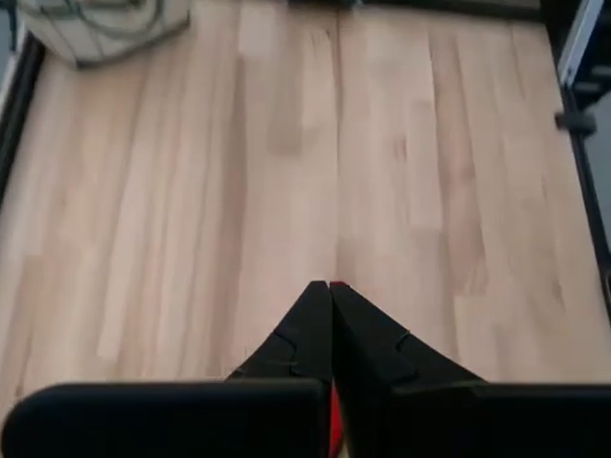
Checking: how far is the surface at (392, 125) from my camera right now (cm)? Use a full sentence.
=> The surface at (392, 125) appears at a camera distance of 55.8 centimetres.
depth from camera for the surface at (253, 239)
[cm] Use a full sentence.
=> The surface at (253, 239) sits 48.0 centimetres from the camera.
Is the surface at (253, 127) out past 20 centimetres from the camera?
=> Yes
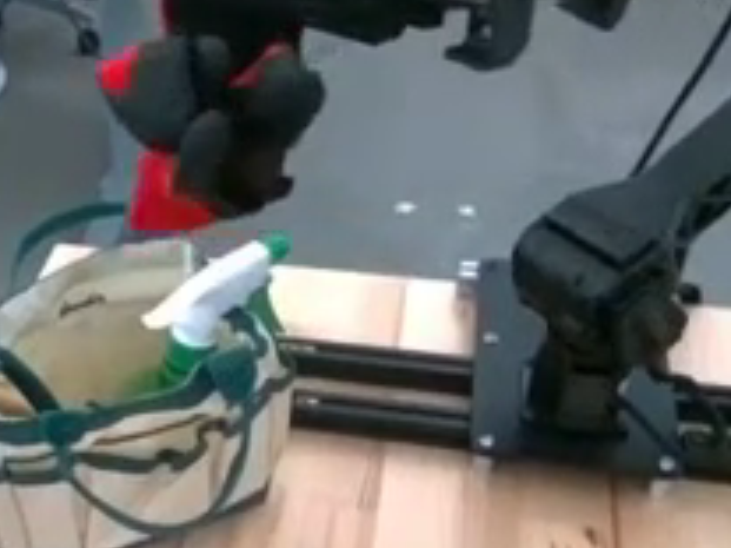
Checking: how far is the surface at (252, 510) from my camera right now (cm)? Use a full sentence.
=> The surface at (252, 510) appears at a camera distance of 72.1 centimetres.
depth from camera for the surface at (12, 372)
[cm] Use a full sentence.
=> The surface at (12, 372) sits 59.5 centimetres from the camera.
Is the surface at (492, 224) out past 200 centimetres from the camera?
=> Yes
